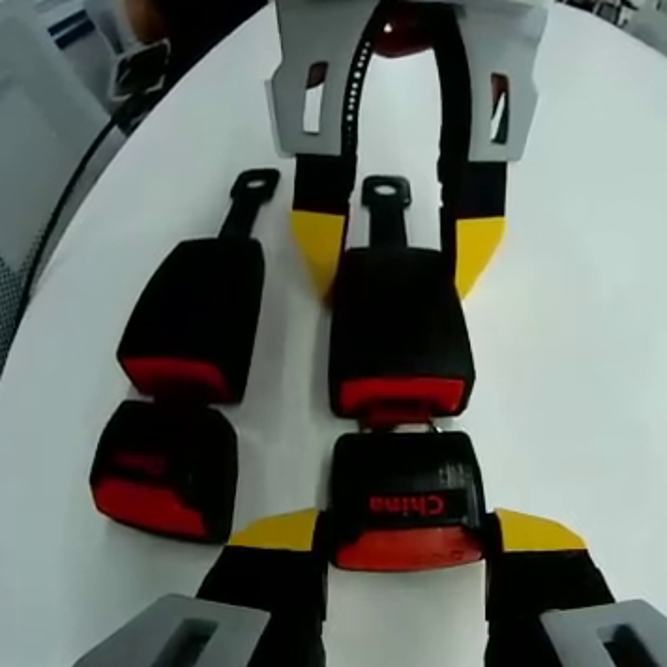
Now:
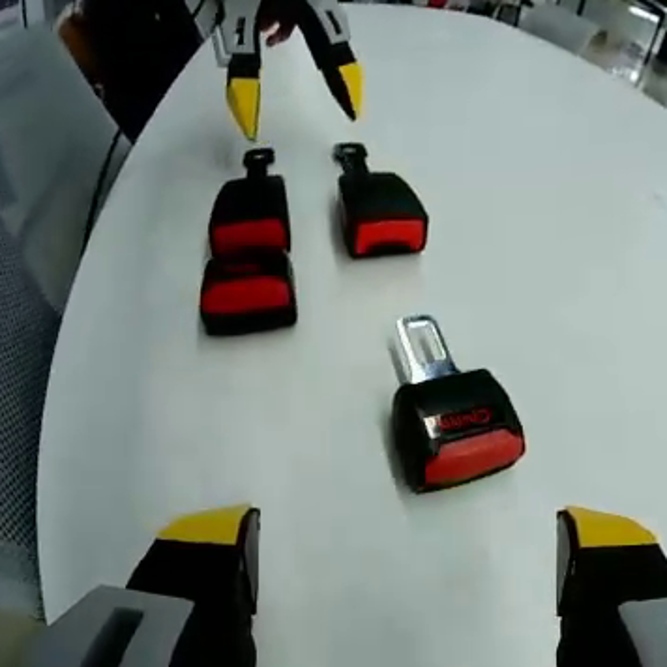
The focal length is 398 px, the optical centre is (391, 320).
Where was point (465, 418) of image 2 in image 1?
moved
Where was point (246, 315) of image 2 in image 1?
[143, 525]
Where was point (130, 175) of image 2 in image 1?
[100, 193]
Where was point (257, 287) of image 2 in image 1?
[155, 500]
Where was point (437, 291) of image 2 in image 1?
hidden
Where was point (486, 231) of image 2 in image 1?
[571, 375]
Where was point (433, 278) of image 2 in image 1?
hidden
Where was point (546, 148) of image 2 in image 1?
[665, 206]
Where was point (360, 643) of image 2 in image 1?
out of view
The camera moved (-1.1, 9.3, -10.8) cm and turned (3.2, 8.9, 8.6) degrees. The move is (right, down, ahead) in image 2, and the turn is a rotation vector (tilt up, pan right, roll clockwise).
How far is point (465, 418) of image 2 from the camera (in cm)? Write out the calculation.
Same point in image 1: it moved, so can't triangulate
Estimated depth ≈ 16.4 cm
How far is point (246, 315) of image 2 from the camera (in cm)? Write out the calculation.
Same point in image 1: (143, 525)
Lens distortion: too large to triangulate
Estimated depth ≈ 19.7 cm
